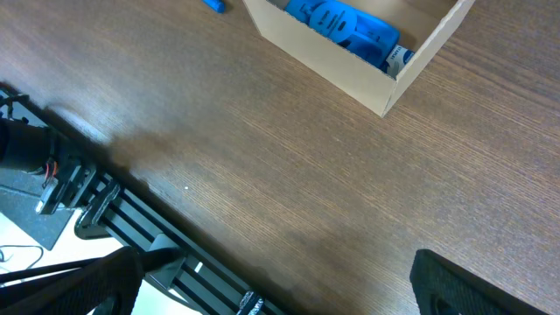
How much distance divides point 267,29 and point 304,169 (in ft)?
0.563

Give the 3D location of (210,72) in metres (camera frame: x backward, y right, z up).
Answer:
(-0.385, -0.091, 0.115)

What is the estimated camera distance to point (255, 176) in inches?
13.60

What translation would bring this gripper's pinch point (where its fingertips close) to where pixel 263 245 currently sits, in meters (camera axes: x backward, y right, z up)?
(-0.235, -0.016, -0.068)

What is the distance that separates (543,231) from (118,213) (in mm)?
469

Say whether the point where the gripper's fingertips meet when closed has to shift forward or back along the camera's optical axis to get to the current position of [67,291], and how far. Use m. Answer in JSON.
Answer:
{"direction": "back", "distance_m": 0.031}

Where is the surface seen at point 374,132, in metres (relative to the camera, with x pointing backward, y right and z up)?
(-0.321, 0.110, 0.027)

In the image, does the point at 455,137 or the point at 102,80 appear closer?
the point at 455,137

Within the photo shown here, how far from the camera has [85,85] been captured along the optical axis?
43.3 centimetres

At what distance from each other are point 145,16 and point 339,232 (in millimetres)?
416

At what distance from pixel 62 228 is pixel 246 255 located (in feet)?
0.916

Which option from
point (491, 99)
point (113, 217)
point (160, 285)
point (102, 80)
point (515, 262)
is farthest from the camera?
point (102, 80)

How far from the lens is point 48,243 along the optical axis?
0.403 meters

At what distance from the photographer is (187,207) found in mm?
360

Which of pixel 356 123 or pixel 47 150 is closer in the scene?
pixel 356 123

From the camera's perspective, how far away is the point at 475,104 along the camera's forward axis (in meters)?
0.301

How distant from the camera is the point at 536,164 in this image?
0.279 m

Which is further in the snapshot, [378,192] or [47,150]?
[47,150]

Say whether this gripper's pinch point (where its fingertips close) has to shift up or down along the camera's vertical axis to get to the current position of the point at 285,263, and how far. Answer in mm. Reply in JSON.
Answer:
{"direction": "down", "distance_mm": 86}

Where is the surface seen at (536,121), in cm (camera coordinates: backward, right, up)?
(-28.5, 26.3, 3.6)

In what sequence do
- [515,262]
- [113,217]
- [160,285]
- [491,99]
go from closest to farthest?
1. [515,262]
2. [491,99]
3. [160,285]
4. [113,217]

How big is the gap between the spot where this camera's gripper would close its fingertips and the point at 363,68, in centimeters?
20.4

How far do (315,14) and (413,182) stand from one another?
0.221 meters

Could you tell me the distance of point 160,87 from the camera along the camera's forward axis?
39.9cm

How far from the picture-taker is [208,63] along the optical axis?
0.387 metres

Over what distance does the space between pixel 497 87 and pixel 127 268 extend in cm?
36.7

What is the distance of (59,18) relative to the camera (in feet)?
1.544
